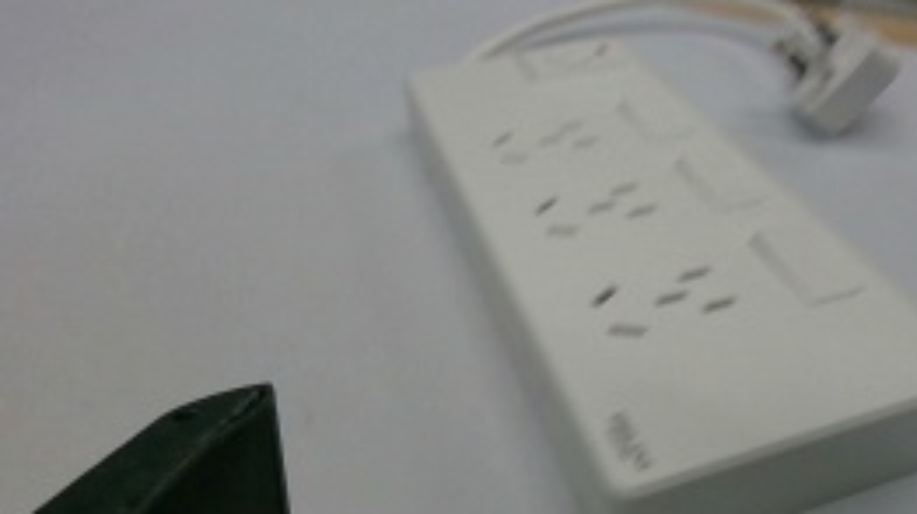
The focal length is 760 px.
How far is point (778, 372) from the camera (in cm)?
15.9
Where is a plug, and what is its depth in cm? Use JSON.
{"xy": [848, 71], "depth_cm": 26.7}
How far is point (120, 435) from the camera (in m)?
0.19
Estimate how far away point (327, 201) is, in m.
0.27
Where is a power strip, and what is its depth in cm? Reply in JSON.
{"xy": [750, 386], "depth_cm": 15.6}
